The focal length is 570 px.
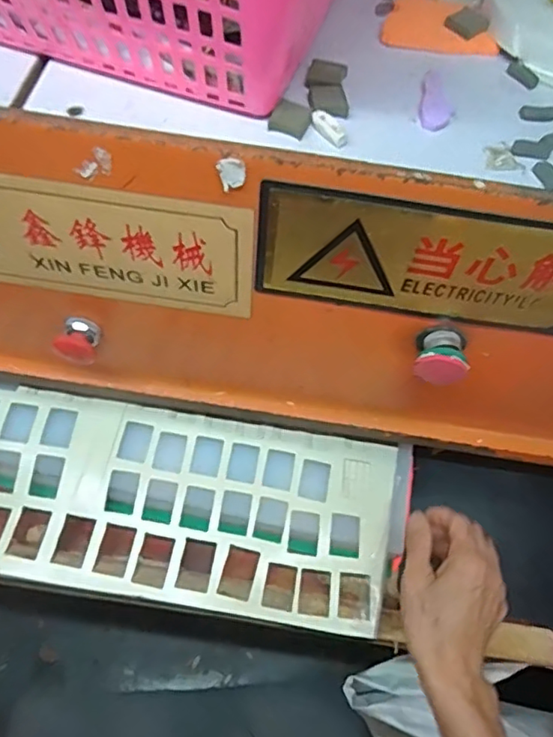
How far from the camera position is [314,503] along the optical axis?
1.950ft

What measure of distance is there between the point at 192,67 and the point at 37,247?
18.4 cm

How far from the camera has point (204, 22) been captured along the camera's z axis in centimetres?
31.5

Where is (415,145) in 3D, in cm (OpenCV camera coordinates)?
(8.9, -14.4, 37.0)

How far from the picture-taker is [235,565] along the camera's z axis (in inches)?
23.40

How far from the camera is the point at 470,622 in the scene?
0.44m

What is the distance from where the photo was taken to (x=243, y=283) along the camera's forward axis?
43.8cm

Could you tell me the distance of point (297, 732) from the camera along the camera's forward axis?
4.094ft

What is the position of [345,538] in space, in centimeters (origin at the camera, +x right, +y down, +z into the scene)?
(7.0, 17.2, 58.1)

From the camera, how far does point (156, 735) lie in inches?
49.82

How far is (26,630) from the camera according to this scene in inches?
54.95

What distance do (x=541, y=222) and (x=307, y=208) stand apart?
14.1 cm

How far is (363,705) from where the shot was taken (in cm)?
89.3

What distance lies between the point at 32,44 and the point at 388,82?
238 mm

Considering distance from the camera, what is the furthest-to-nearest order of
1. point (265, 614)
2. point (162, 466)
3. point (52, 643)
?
point (52, 643)
point (162, 466)
point (265, 614)

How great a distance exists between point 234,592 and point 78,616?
1.05m

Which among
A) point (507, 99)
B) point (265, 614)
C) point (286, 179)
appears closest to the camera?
point (286, 179)

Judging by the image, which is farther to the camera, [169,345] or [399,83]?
[169,345]

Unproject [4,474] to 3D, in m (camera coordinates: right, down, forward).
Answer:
(-0.285, 0.111, 0.602)

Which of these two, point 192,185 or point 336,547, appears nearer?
point 192,185

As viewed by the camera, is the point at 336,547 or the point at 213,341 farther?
the point at 213,341

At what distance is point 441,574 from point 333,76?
38.0 centimetres

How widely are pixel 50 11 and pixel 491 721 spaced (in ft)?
1.79
